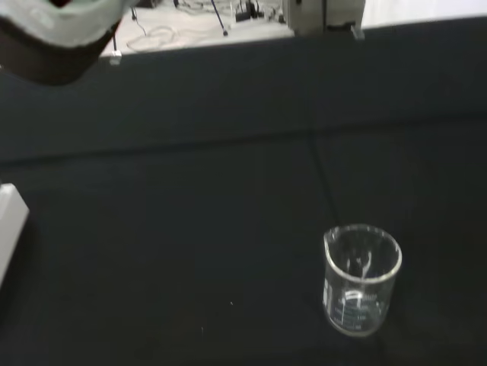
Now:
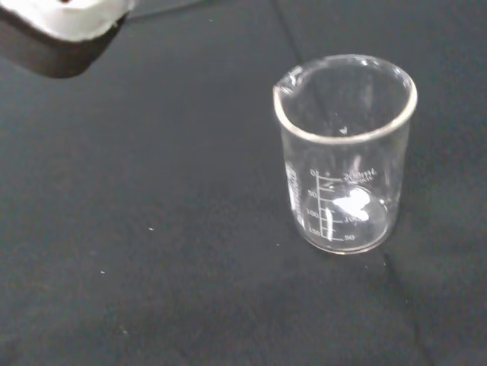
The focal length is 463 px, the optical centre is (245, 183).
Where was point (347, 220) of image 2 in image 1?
[358, 318]
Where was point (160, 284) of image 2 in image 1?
[241, 342]
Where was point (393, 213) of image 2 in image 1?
[383, 316]
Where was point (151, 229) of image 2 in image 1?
[233, 305]
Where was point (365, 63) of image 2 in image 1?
[375, 232]
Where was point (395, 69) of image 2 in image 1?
[392, 239]
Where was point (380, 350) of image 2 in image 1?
out of view
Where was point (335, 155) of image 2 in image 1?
[356, 286]
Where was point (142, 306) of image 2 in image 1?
[230, 354]
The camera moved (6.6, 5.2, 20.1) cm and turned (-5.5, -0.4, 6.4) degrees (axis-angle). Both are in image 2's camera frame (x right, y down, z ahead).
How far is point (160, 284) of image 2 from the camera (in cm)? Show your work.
Match in image 1: (241, 342)
Lens distortion: small
Without the rotation = (241, 342) rotated by (5.5, 0.4, -6.4) degrees = (259, 293)
Disparity in x = 259 - 160 = 99 px
Pixels from centre = 259 - 245 = 14 px
Depth = (focal length * move right - pixels from centre * move ahead) / disparity = (463 * 6.6 - 14 * 20.1) / 99 = (3055.8 - 281.4) / 99 = 2774.4 / 99 = 28.0 cm
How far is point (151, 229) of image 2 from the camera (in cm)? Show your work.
Match in image 1: (233, 305)
Lens distortion: small
Without the rotation = (233, 305) rotated by (5.5, 0.4, -6.4) degrees = (247, 259)
Disparity in x = 247 - 151 = 96 px
Pixels from centre = 247 - 245 = 2 px
Depth = (focal length * move right - pixels from centre * move ahead) / disparity = (463 * 6.6 - 2 * 20.1) / 96 = (3055.8 - 40.2) / 96 = 3015.6 / 96 = 31.4 cm
